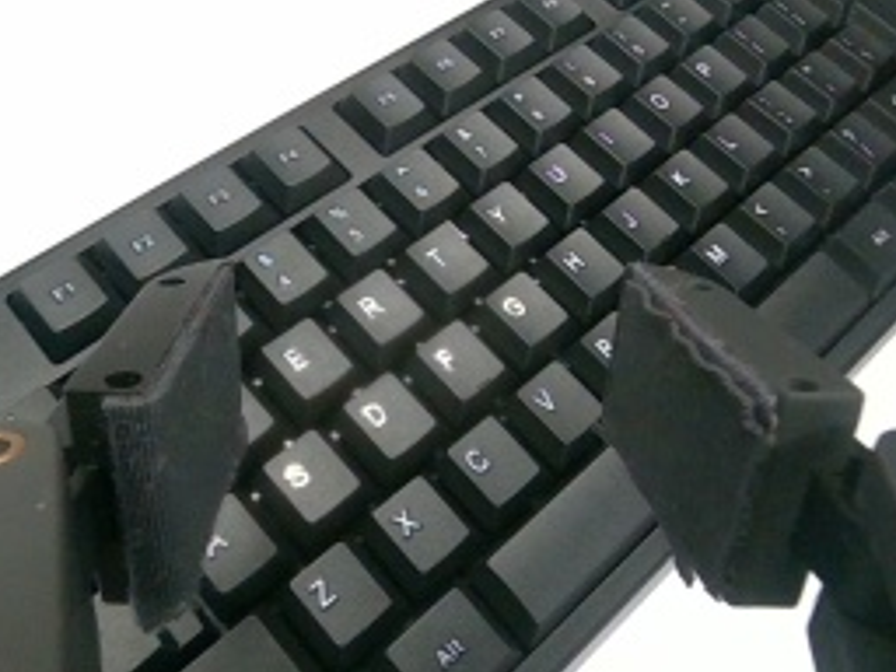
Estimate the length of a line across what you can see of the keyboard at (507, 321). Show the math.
Actual size: about 13.1 cm
Endpoints: (362, 71), (654, 573)
Size in the image = sqrt((654 - 362)^2 + (573 - 71)^2) = 581 px
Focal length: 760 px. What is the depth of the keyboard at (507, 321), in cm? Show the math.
Depth = focal length * actual size / size in the image = 760 * 13.1 / 581 = 17.1 cm
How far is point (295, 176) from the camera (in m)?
0.16
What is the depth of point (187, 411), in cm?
8.8
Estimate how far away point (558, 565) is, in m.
0.14
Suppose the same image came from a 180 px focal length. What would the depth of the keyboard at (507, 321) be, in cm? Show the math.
Depth = focal length * actual size / size in the image = 180 * 13.1 / 581 = 4.1 cm
